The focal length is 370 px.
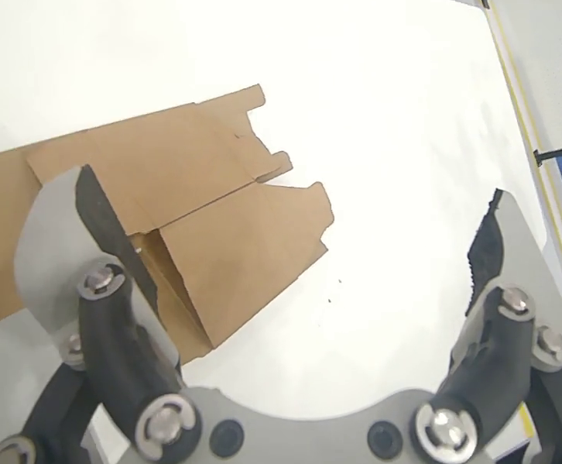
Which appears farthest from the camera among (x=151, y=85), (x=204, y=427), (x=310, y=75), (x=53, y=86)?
(x=310, y=75)

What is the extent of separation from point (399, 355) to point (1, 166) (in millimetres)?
386

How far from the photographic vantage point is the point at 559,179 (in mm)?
2870

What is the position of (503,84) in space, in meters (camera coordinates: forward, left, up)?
(0.797, -0.529, 0.346)

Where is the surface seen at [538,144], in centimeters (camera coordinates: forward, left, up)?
(288.2, -218.4, 72.2)

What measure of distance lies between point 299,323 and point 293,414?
0.066 meters

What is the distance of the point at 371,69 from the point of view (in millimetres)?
440

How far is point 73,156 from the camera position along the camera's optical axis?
211mm

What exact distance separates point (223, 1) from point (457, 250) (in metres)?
0.456

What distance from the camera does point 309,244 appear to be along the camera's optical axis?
0.289m

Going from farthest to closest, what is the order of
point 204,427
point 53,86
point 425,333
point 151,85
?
point 425,333 > point 151,85 > point 53,86 > point 204,427

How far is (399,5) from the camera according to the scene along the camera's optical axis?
51.0cm

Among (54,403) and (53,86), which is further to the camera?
(53,86)

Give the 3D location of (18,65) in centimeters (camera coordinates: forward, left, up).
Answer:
(20.1, 14.7, 9.2)

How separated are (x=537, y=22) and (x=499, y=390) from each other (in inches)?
141.54

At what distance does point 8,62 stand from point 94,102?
0.154ft

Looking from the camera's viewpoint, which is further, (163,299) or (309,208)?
(309,208)

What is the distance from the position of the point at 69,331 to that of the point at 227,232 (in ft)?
0.521

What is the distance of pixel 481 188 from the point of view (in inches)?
24.75

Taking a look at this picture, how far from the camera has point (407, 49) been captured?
1.678ft

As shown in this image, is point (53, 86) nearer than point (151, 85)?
Yes

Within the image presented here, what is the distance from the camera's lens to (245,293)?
0.829 feet

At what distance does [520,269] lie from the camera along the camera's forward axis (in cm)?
9.0
